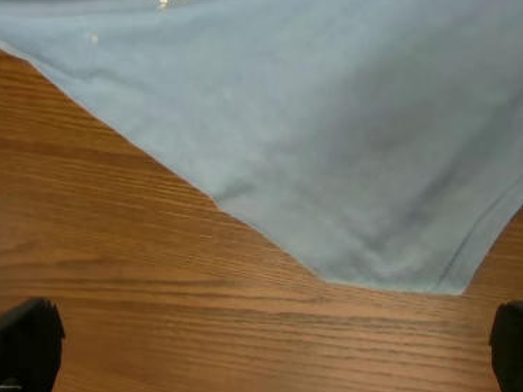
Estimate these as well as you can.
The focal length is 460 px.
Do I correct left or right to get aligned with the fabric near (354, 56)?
right
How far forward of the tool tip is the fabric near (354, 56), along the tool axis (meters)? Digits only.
0.203
